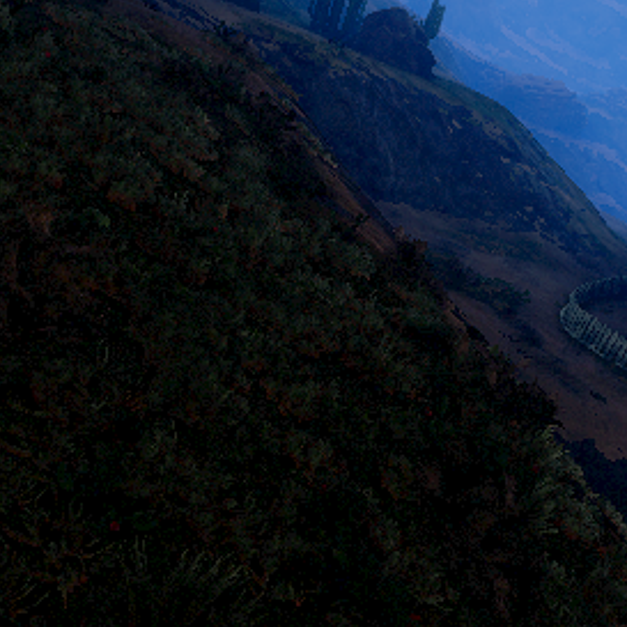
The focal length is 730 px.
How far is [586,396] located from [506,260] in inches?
592

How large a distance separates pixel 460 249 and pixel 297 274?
89.1 ft

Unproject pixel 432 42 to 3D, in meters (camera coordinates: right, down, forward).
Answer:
(12.38, -27.24, 83.22)

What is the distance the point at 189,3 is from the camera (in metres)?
35.0

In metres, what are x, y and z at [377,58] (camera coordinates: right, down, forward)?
(3.85, -14.87, 48.13)

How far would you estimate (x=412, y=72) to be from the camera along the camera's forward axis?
1909 inches

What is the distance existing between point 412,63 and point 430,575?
155 feet

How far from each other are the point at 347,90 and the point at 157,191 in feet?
104

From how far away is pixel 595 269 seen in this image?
41.6 metres

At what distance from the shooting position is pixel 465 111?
150 ft

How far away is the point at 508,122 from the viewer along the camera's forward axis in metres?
50.1

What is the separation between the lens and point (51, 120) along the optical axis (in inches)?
295

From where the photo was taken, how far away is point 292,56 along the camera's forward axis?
37181 mm

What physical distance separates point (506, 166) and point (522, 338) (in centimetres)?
2259

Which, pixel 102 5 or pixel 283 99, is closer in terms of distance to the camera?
pixel 102 5

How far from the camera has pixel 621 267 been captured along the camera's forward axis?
4424 cm

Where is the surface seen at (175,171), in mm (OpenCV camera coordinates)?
(-1534, -1497, 8569)

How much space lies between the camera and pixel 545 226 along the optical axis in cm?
4259

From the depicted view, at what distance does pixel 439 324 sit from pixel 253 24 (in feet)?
106
